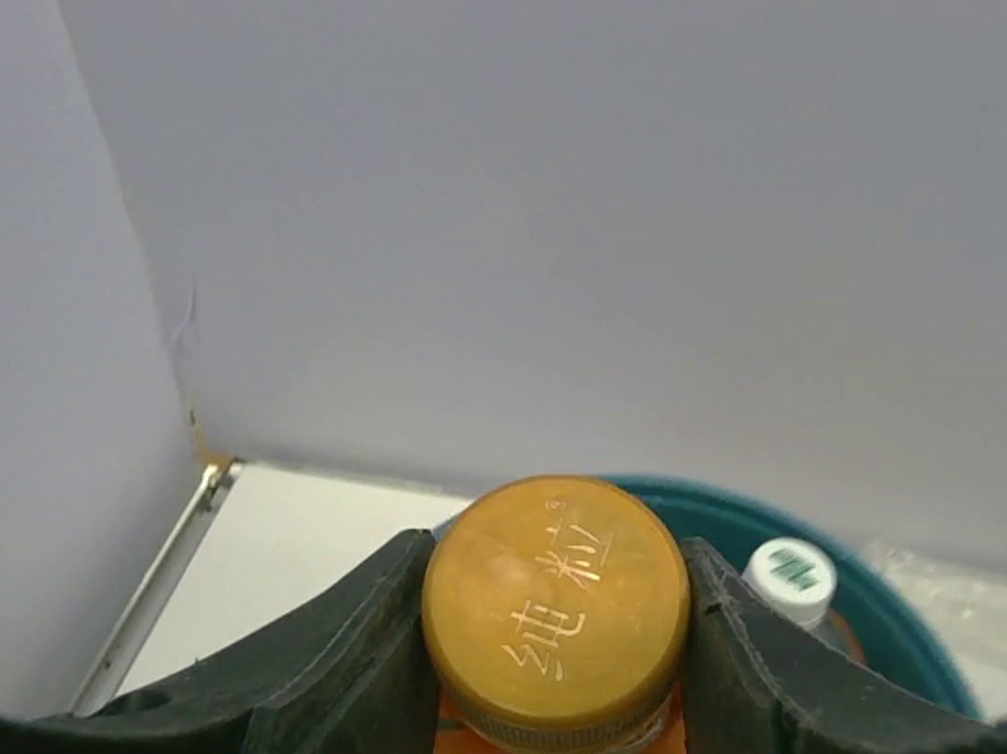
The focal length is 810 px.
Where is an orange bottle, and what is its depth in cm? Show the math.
Location: (554, 576)
Edge pixels: (437, 670), (677, 670)
Size in pixels = 677 − 437 = 240 px
Physical size ≈ 3.2 cm
Depth = focal length × physical size ÷ size in pixels = 810 × 3.2 ÷ 240 = 10.8 cm
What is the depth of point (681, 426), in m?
0.636
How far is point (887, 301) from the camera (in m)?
0.539
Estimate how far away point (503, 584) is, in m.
0.111
